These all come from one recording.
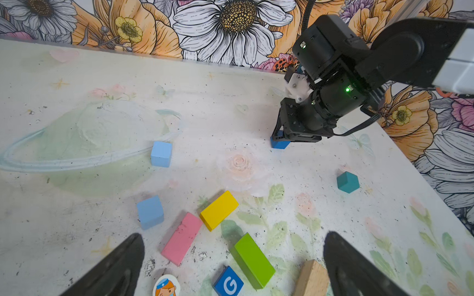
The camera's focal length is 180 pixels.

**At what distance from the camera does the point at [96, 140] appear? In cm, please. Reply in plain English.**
The distance between the lens and the point at [96, 140] is 32.1 centimeters.

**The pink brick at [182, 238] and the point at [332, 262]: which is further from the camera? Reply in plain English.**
Checking the pink brick at [182, 238] against the point at [332, 262], the farther from the camera turns out to be the pink brick at [182, 238].

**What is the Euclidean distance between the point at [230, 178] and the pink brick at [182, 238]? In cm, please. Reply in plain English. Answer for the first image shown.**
Straight-line distance, the point at [230, 178] to the pink brick at [182, 238]: 13.2 centimeters.

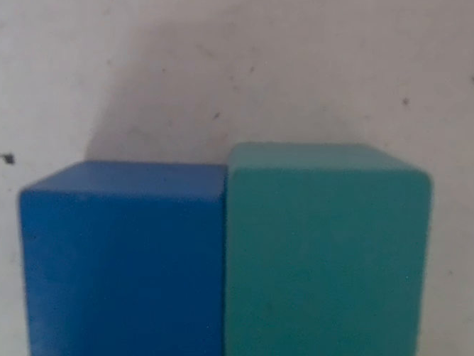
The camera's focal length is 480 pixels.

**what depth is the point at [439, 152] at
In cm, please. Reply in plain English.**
From where the picture was taken, the point at [439, 152] is about 9.7 centimeters away.

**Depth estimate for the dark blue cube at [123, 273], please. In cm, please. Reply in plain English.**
From where the picture was taken, the dark blue cube at [123, 273] is about 7.0 centimeters away.

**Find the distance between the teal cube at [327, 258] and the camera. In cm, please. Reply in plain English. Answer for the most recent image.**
The teal cube at [327, 258] appears at a camera distance of 6.9 centimeters.

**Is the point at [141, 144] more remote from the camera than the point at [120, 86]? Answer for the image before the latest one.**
nope

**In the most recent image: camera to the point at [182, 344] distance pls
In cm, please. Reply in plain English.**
The camera's distance to the point at [182, 344] comes out to 7.1 centimeters.

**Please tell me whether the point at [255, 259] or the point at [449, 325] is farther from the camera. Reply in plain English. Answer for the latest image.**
From the camera's viewpoint, the farther of the point at [255, 259] and the point at [449, 325] is the point at [449, 325].

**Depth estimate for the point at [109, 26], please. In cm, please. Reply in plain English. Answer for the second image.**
As far as I can tell, the point at [109, 26] is 9.3 centimeters from the camera.

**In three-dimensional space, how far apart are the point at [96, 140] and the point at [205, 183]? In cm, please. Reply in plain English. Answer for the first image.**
The segment joining the point at [96, 140] and the point at [205, 183] has a length of 20.1 centimeters.

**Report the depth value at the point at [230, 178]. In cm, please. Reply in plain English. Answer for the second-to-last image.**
The point at [230, 178] is at a depth of 36.1 centimeters.

